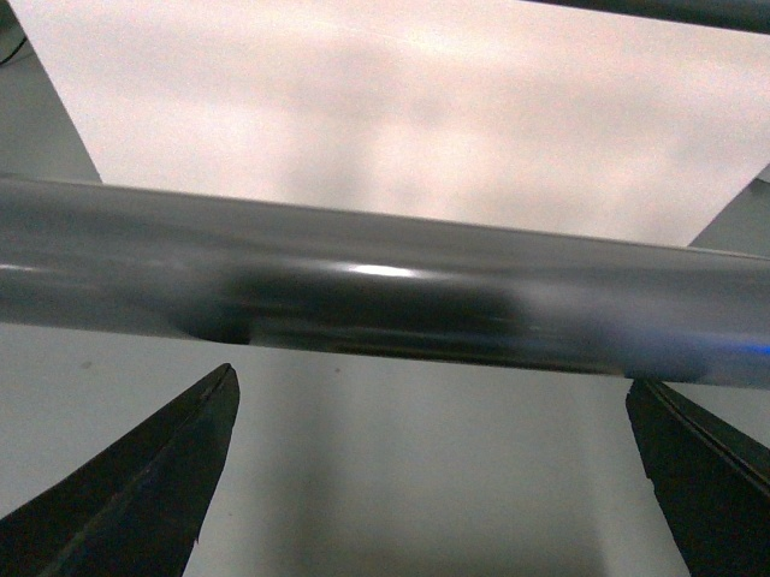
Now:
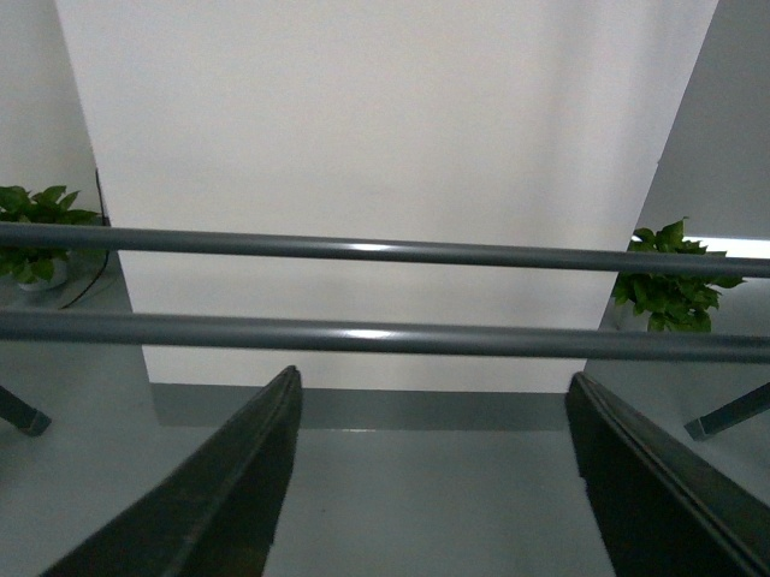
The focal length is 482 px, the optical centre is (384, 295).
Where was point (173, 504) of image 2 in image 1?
on the gripper
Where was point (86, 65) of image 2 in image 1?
out of view
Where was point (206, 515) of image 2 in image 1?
on the gripper
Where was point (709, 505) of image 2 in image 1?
on the gripper
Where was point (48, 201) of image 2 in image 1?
out of view
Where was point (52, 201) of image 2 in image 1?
out of view
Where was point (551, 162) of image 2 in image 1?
out of view
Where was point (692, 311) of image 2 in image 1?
out of view
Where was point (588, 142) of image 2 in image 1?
out of view
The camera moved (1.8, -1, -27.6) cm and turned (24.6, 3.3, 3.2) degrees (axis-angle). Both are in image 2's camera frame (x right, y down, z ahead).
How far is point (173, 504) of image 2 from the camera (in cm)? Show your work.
In image 1: it moves with the camera, so can't triangulate
Depth by eye ≈ 6.3 cm
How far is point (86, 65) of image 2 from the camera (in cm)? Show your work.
In image 1: out of view, so can't triangulate
Depth by eye ≈ 62.0 cm
